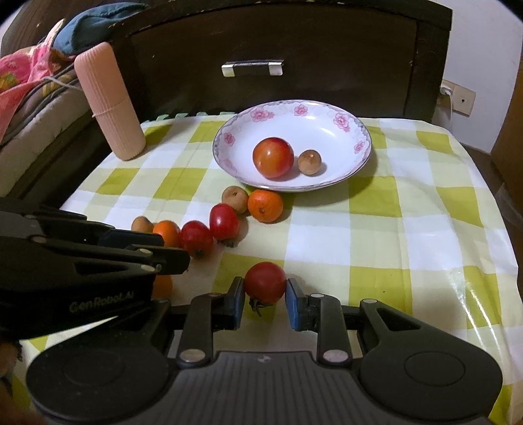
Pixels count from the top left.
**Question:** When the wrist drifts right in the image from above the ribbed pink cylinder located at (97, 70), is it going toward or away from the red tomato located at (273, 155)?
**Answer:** toward

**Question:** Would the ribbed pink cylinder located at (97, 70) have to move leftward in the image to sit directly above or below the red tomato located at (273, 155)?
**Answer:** no

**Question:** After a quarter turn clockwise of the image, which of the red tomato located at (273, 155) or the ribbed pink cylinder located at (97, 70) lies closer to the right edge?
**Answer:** the ribbed pink cylinder

